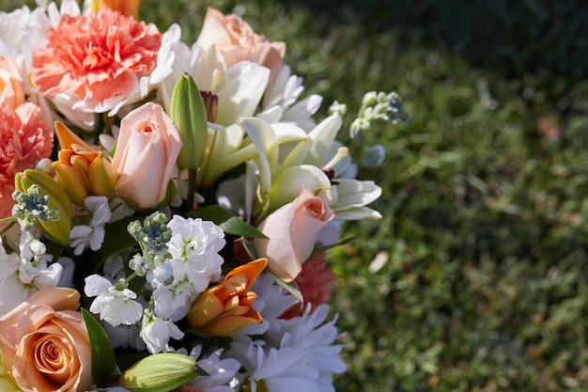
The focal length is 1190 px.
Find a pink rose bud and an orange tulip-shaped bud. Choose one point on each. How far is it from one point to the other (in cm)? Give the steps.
Pink rose bud: pixel (146, 155), depth ≈ 60.6 cm
Orange tulip-shaped bud: pixel (82, 167), depth ≈ 60.9 cm
Difference in the image plane ≈ 3.4 cm
Depth difference = 60.9 - 60.6 = 0.3 cm
Straight-line distance = √(difference in the image plane² + depth difference²) = √(3.4² + 0.3²) = 3.4 cm
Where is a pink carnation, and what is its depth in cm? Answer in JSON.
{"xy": [96, 57], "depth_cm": 64.3}
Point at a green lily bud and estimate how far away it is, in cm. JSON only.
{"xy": [190, 122], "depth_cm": 62.2}
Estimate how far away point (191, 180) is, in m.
0.659
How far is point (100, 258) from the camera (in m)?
0.642
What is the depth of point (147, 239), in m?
0.556
